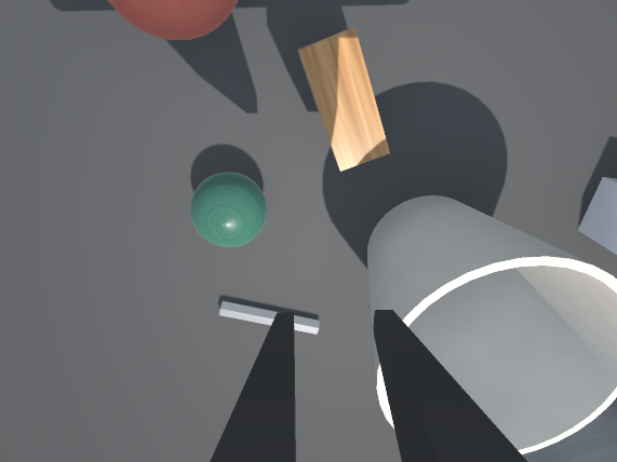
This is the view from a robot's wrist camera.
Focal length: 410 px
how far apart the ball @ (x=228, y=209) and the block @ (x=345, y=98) 64 mm
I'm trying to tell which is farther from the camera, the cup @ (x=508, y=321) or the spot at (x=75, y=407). the spot at (x=75, y=407)
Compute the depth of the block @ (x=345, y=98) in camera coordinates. 159 mm
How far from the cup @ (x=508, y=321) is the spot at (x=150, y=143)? 184 mm
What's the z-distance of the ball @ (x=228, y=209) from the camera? 168 mm
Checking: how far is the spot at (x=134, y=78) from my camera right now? 176 mm
